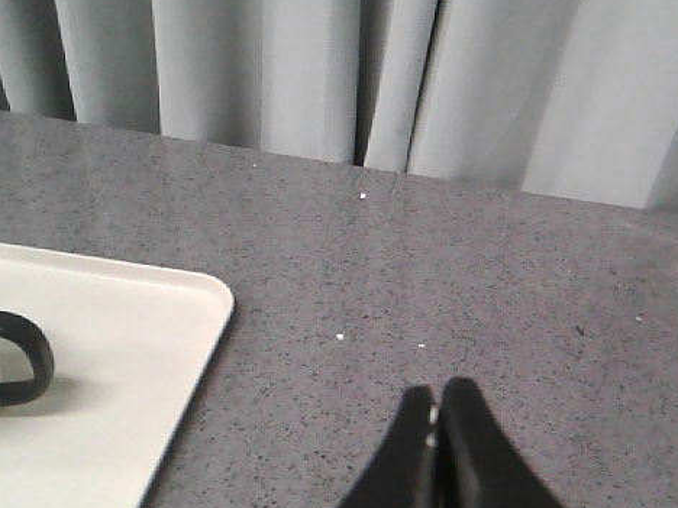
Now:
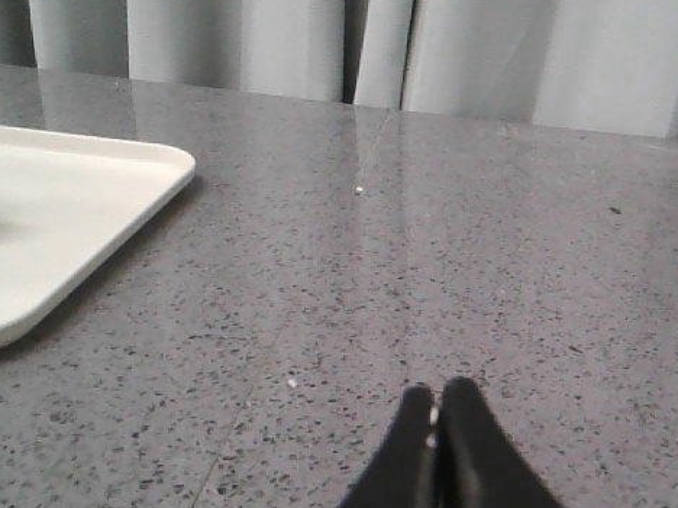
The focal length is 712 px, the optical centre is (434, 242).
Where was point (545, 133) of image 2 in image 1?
[534, 207]
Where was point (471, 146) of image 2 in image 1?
[467, 234]
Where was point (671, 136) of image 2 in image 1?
[647, 207]
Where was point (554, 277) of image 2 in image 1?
[520, 429]
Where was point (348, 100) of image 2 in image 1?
[360, 160]
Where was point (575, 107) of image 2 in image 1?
[566, 170]
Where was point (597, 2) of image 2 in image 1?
[591, 86]
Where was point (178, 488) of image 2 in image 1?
out of view
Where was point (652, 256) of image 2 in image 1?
[603, 398]
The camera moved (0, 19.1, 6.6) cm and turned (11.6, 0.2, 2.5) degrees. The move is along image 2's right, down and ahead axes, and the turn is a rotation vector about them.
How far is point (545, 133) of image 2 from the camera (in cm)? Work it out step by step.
Match in image 1: (534, 207)
Lens distortion: small
With the camera's turn undone = (534, 207) rotated by (-11.6, -0.2, -2.5) degrees = (534, 348)
Disparity in y = 348 - 133 = 215 px
Pixels from centre = 348 - 242 = 106 px
Depth = (focal length * move down - pixels from centre * move ahead) / disparity = (712 * 19.1 - 106 * 6.6) / 215 = (13599.2 - 699.6) / 215 = 12899.6 / 215 = 60.0 cm
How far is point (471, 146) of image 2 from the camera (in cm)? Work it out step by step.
Match in image 1: (467, 234)
Lens distortion: small
With the camera's turn undone = (467, 234) rotated by (-11.6, -0.2, -2.5) degrees = (468, 378)
Disparity in y = 378 - 146 = 232 px
Pixels from centre = 378 - 242 = 136 px
Depth = (focal length * move down - pixels from centre * move ahead) / disparity = (712 * 19.1 - 136 * 6.6) / 232 = (13599.2 - 897.6) / 232 = 12701.6 / 232 = 54.7 cm
